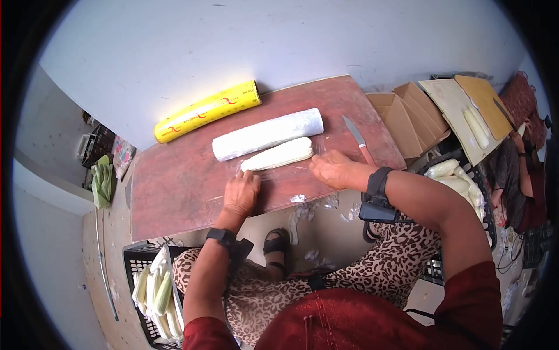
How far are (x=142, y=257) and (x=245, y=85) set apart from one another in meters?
0.878

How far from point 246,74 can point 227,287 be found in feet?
1.931

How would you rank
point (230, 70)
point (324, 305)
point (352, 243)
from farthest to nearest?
1. point (352, 243)
2. point (230, 70)
3. point (324, 305)

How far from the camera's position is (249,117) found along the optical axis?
55.0cm

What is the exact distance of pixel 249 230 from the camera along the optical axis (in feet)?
2.384

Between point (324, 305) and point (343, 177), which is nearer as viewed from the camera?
point (324, 305)

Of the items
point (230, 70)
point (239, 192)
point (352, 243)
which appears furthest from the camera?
point (352, 243)

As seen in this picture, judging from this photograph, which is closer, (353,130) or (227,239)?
(227,239)

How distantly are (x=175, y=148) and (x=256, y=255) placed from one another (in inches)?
20.46

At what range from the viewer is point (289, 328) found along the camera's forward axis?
0.217 meters

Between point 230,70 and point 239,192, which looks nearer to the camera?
point 239,192

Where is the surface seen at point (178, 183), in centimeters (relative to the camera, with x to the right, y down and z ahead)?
(-35.6, 0.9, 51.8)

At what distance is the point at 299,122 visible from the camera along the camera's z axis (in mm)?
440

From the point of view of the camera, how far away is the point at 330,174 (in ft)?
1.176

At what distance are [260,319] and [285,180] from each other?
360 mm

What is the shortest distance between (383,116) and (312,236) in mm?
593

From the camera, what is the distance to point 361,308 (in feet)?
0.680

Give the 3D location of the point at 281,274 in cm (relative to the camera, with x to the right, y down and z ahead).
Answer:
(-1.6, 33.0, 56.9)

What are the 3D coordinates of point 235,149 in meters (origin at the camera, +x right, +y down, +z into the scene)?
(-0.138, -0.084, 0.468)

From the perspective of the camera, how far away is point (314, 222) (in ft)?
2.257

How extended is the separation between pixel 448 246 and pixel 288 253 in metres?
0.593

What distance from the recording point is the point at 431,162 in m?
0.445

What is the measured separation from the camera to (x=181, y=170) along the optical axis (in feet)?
1.735
